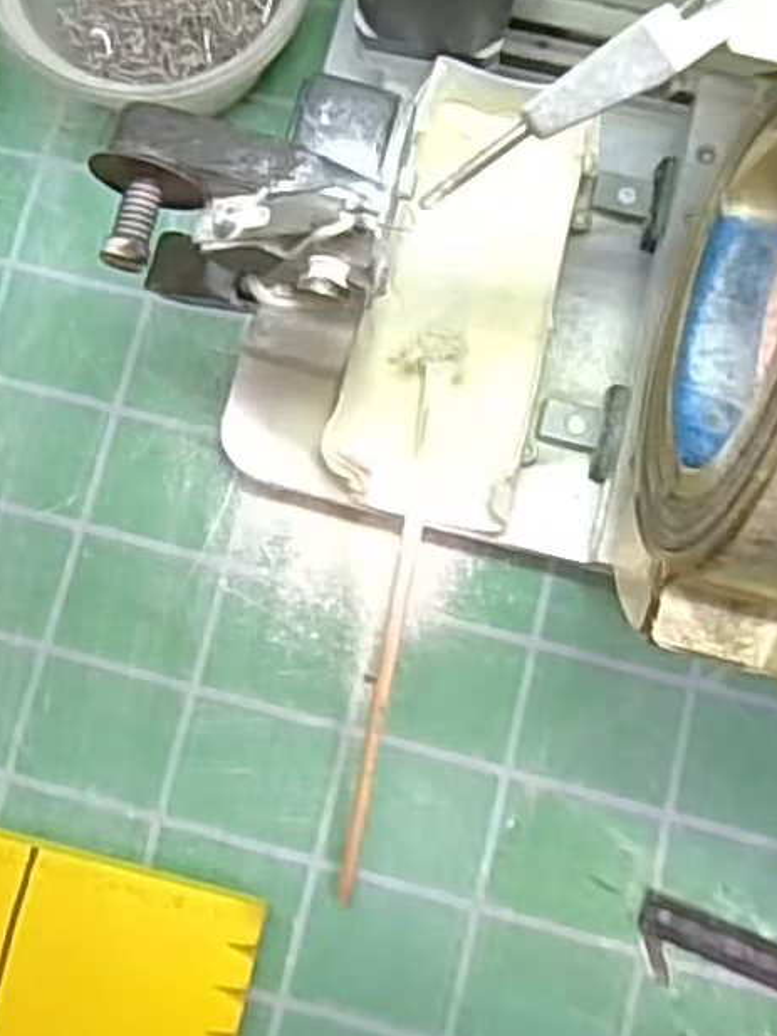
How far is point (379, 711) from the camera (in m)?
0.30
